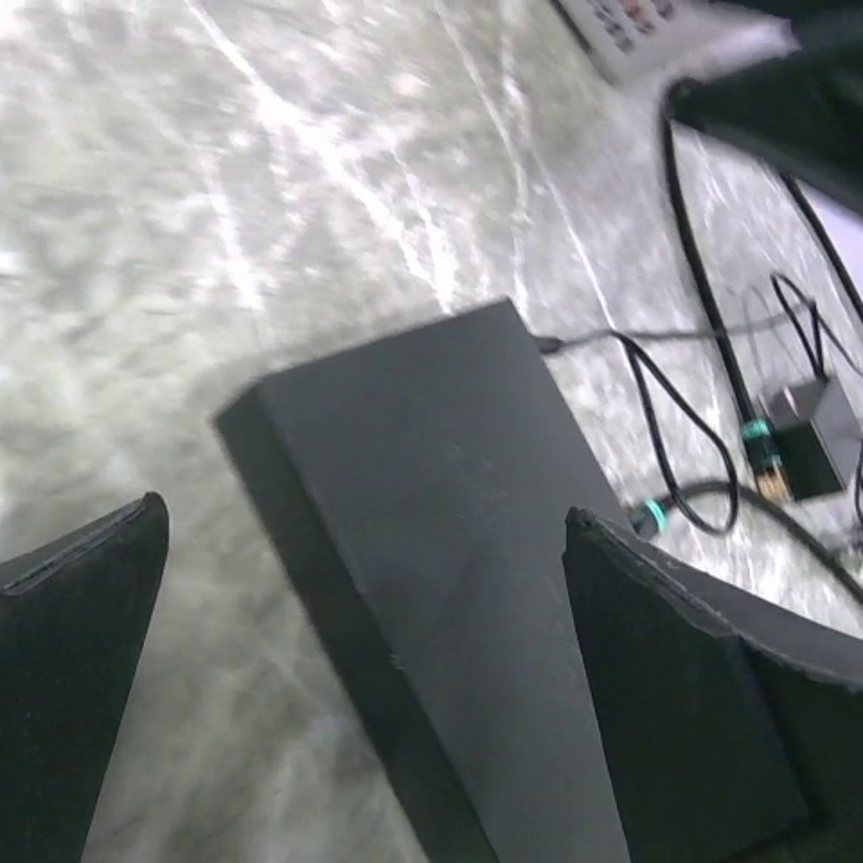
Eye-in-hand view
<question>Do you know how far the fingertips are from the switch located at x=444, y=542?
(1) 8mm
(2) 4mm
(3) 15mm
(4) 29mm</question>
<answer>(4) 29mm</answer>
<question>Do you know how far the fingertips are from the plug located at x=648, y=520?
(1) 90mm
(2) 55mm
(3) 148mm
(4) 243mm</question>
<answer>(3) 148mm</answer>
